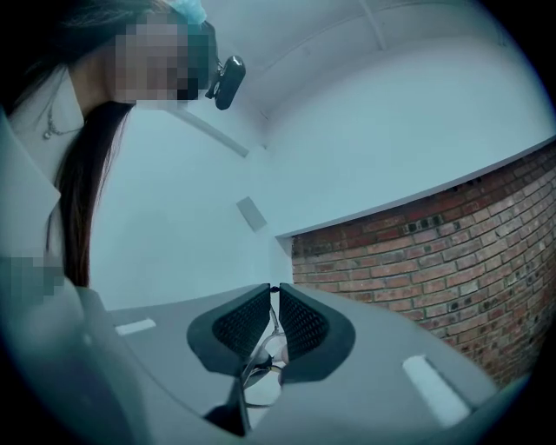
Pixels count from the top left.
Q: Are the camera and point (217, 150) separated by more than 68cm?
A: Yep.
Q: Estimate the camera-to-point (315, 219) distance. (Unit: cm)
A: 69.4
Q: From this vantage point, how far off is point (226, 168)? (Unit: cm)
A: 91.0
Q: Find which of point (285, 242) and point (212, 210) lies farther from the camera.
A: point (285, 242)
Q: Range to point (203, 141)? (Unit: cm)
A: 81.6
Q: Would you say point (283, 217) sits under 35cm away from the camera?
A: Nope.
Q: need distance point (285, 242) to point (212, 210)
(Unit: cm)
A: 52.5
